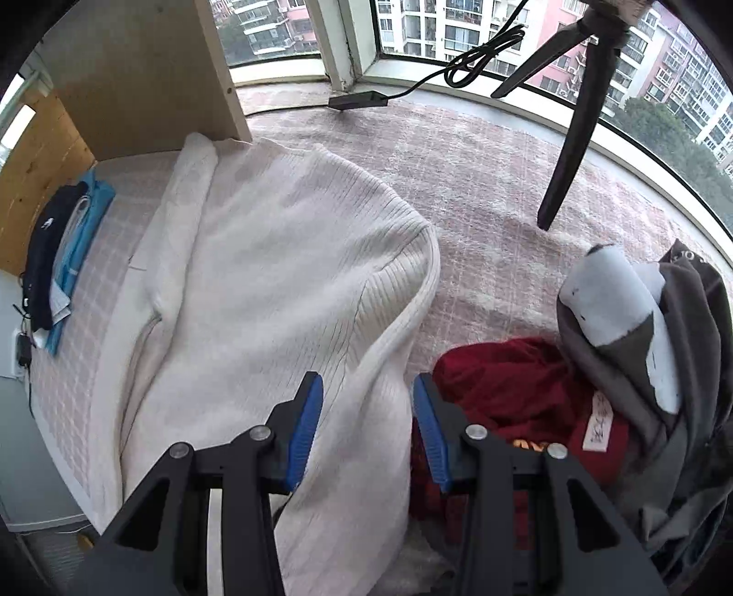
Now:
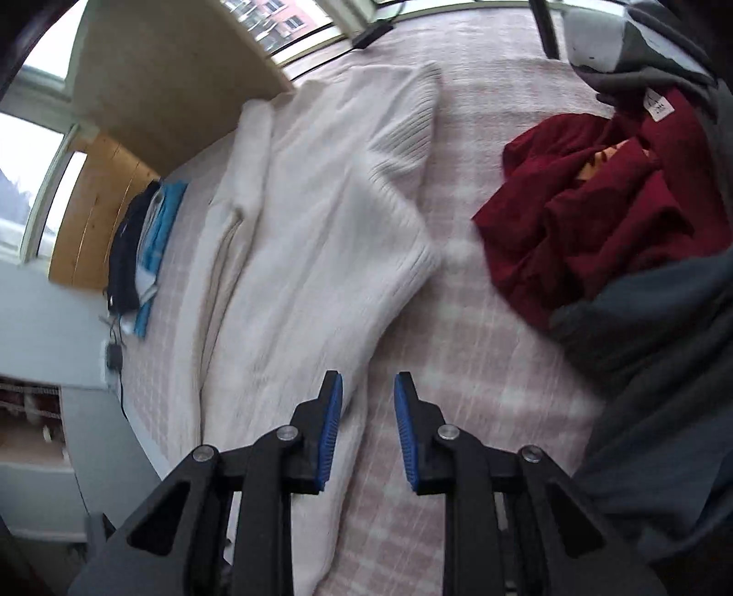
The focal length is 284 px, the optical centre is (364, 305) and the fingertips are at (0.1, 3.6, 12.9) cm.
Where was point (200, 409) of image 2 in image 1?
[121, 475]
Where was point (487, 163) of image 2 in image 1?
[425, 361]
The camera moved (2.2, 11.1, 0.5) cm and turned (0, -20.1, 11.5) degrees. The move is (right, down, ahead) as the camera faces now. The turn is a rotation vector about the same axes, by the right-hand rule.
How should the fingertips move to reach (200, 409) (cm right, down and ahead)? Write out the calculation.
Match in image 1: (121, 475)
Lens distortion: too large to triangulate
Depth by eye ≈ 23.1 cm
Right of the camera ≈ -16.2 cm
Down from the camera ≈ 10.3 cm
Offset = (right, down, depth) − fingertips = (-16.2, 10.3, 23.1) − (0.1, 3.6, 12.9) = (-16.3, 6.7, 10.2) cm
Is that point where the fingertips would close? no
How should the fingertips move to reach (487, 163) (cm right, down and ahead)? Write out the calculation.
Match in image 1: (425, 361)
Lens distortion: too large to triangulate
Depth by eye ≈ 14.2 cm
Right of the camera ≈ 7.3 cm
Down from the camera ≈ -8.4 cm
Offset = (right, down, depth) − fingertips = (7.3, -8.4, 14.2) − (0.1, 3.6, 12.9) = (7.2, -12.0, 1.3) cm
Is that point where the fingertips would close? no
